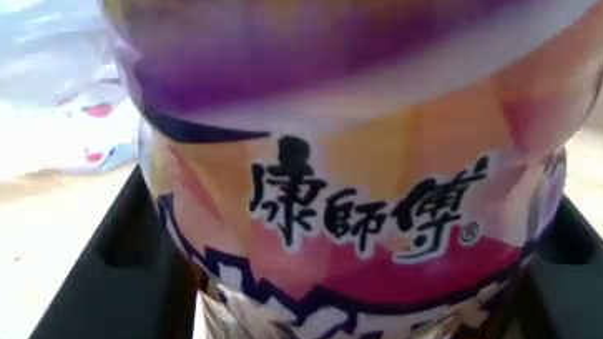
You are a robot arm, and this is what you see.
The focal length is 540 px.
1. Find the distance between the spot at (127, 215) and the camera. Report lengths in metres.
0.089 metres
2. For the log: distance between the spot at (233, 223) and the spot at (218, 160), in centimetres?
0.9 centimetres
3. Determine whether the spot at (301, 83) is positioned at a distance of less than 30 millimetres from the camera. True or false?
False
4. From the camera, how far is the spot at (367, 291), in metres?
0.071 metres
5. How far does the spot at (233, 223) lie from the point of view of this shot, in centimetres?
6.8 centimetres
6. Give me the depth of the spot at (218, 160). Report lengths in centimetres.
6.3 centimetres
